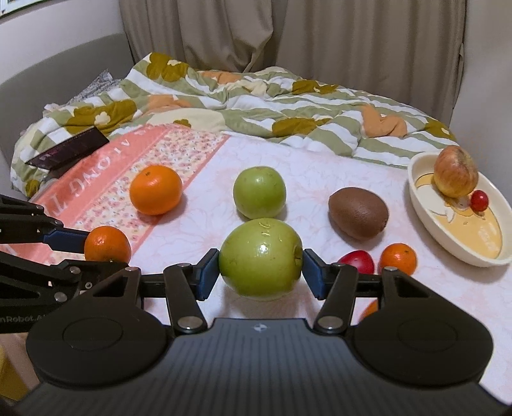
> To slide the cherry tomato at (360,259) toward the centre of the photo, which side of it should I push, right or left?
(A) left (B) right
(B) right
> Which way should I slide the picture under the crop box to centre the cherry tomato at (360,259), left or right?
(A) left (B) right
(A) left
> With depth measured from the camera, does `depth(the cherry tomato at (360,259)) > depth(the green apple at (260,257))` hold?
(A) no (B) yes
(B) yes
